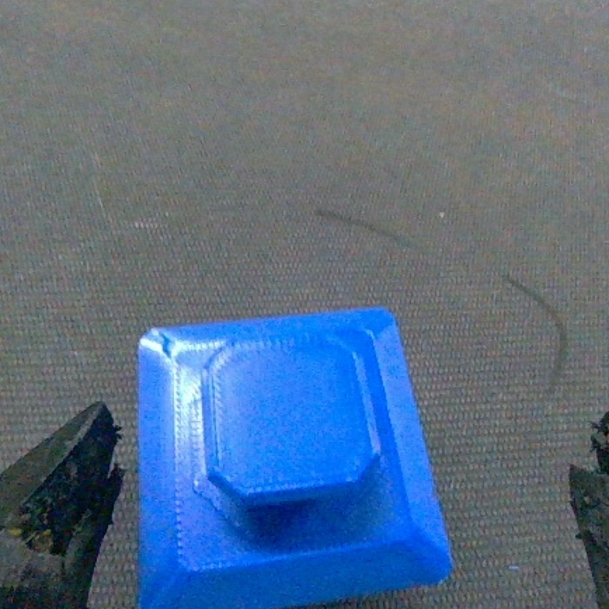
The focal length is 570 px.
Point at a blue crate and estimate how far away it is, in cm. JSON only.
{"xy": [288, 494], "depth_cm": 7.2}
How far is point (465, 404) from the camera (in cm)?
16.8
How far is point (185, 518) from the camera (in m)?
0.080
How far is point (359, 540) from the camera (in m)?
0.080
